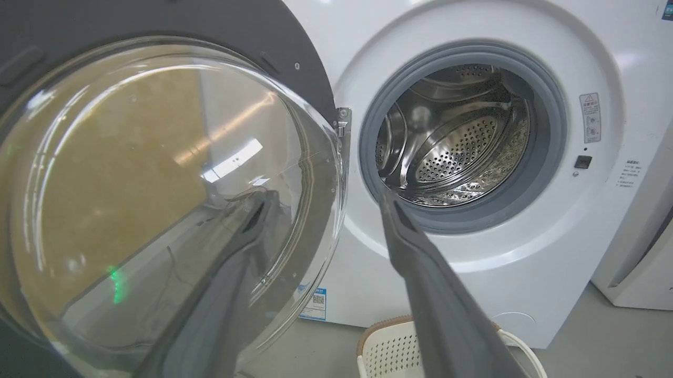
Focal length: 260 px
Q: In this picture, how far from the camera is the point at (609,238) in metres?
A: 0.438 m
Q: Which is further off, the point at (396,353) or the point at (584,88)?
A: the point at (396,353)
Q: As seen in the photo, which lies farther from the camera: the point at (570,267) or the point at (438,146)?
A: the point at (438,146)
